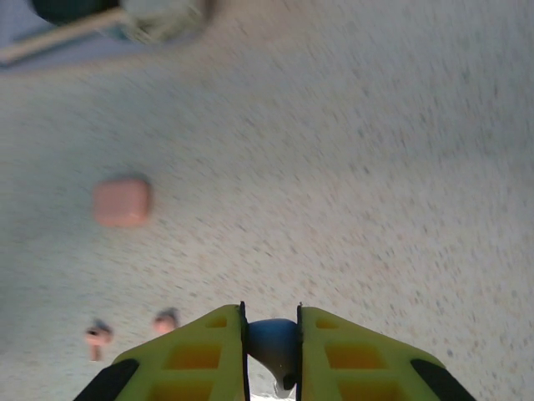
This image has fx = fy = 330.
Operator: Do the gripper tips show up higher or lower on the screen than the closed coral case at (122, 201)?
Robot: lower
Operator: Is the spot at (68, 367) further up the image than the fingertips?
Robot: no
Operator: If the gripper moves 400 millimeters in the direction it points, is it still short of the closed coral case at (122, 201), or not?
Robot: no
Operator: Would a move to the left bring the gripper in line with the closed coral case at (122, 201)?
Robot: yes
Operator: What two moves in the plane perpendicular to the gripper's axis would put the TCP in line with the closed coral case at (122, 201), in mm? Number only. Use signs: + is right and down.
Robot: [-137, 59]
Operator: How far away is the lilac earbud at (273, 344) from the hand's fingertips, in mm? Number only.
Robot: 10
